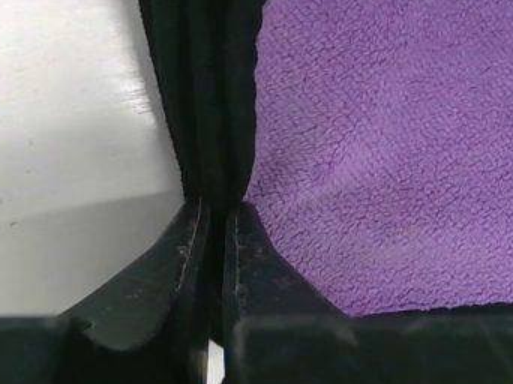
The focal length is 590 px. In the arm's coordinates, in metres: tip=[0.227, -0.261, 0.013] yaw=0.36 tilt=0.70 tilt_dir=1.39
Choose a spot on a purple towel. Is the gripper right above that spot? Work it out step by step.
Purple towel: pixel (452, 65)
Going straight down, the gripper lands at: (217, 208)
Offset right in the picture ≈ 0.055 m
Offset up in the picture ≈ 0.036 m
Picture right, in the arm's axes = (cos(yaw), sin(yaw)) = (cos(0.36), sin(0.36)) = (0.936, 0.352)
Picture up, in the arm's axes = (-sin(yaw), cos(yaw)) = (-0.352, 0.936)
Move = offset right × picture right + offset up × picture up = 0.055 × (0.936, 0.352) + 0.036 × (-0.352, 0.936) = (0.039, 0.053) m
Goal = tip + move = (0.227, -0.261) + (0.039, 0.053) = (0.266, -0.208) m
Length of the move = √(0.039² + 0.053²) = 0.066 m
Lined up (within 0.02 m)? 0.066 ≥ 0.02, so no
